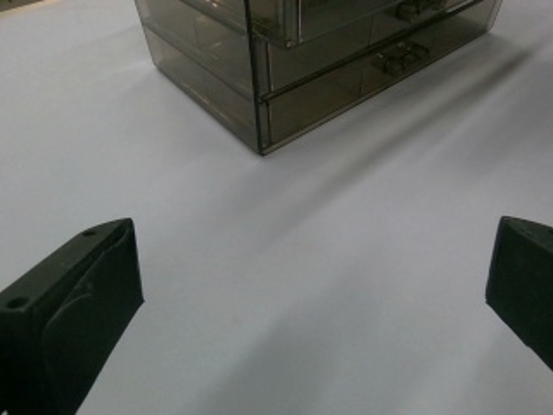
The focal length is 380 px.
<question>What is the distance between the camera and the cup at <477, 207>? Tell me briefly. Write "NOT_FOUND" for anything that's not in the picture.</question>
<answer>NOT_FOUND</answer>
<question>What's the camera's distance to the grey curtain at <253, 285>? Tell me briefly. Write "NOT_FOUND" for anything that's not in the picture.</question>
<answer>NOT_FOUND</answer>
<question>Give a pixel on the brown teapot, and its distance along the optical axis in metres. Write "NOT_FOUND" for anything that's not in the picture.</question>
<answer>NOT_FOUND</answer>
<question>Give the pixel coordinates of the box. Write "NOT_FOUND" for anything that's not in the picture.</question>
<answer><298, 70></answer>
